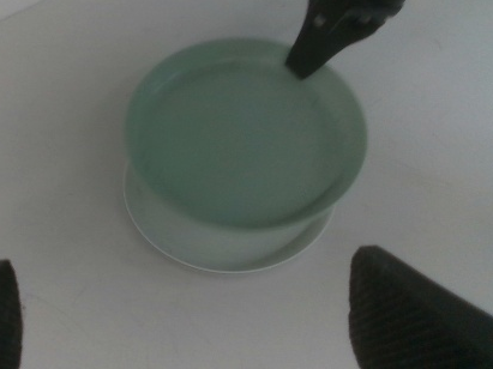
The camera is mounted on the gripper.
Width of the green bowl please. No need to be exact. Answer: It's about 177 mm across.
